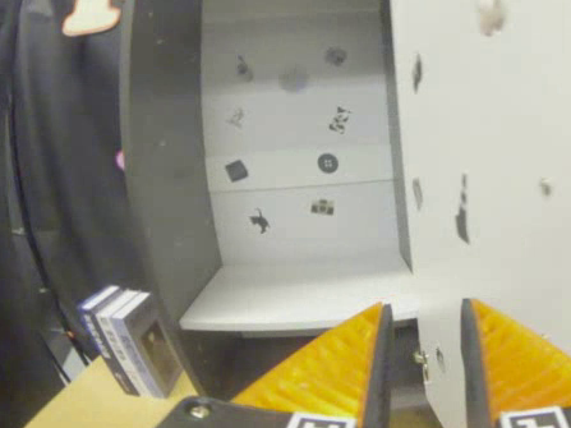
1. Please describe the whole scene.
An open, pale cabinet with small dark pictures on its back panel and door fills most of the view. Two orange gripper fingers reach in from the bottom, and a few boxes or books stand on a yellowish surface at the lower left. Dark material hangs along the left side.
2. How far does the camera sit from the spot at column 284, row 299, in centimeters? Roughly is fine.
about 66 cm
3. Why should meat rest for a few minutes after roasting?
Resting helps the meat keep its juices when it is cut.
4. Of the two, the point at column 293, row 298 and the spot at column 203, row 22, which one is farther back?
the spot at column 203, row 22
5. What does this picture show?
A robot-style gripper with orange fingers is in front of an open cabinet decorated with small dark pictures.
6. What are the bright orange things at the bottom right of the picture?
The gripper's fingers
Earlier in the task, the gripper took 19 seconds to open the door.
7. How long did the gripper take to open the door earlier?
It took 19 seconds.
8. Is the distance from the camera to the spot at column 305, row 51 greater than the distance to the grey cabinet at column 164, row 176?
yes
